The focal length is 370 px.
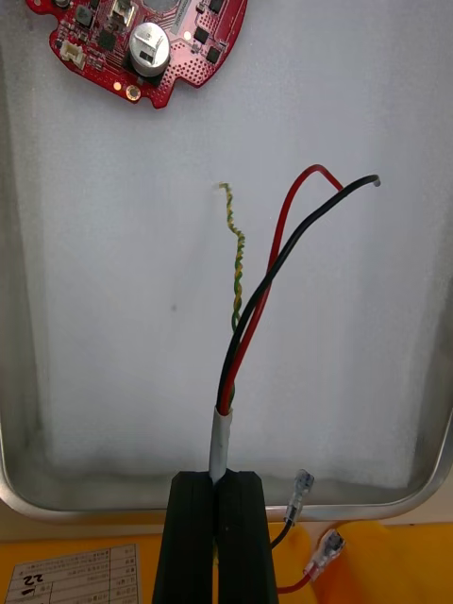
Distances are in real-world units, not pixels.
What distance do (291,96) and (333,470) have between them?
0.708 ft

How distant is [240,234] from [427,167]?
4.08 inches

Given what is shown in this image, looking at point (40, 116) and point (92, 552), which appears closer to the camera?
point (40, 116)

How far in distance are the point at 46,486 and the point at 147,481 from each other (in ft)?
0.186

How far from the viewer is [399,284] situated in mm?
208

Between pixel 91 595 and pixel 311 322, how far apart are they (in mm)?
197

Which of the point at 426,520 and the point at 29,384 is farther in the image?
the point at 426,520

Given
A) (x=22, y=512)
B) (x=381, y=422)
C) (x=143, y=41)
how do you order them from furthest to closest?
1. (x=381, y=422)
2. (x=22, y=512)
3. (x=143, y=41)

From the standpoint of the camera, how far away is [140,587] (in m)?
0.212

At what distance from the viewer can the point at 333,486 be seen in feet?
0.746

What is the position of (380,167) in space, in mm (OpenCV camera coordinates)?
(83, -68, 188)

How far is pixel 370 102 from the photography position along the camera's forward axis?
17.8 cm

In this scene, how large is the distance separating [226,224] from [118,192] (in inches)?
2.16

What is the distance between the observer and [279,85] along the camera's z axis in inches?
6.77

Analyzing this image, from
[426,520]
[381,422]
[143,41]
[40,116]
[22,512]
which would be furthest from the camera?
[426,520]

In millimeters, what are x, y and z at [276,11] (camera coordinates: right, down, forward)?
(26, -128, 163)

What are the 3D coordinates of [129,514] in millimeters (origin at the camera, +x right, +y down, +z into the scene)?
(-49, 119, 206)

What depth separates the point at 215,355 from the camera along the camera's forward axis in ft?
0.683

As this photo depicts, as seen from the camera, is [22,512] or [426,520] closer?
[22,512]

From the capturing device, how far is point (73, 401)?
208mm

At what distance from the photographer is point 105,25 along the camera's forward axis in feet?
0.491

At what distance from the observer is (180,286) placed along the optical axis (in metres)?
0.195

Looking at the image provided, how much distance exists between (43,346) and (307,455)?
0.553 ft
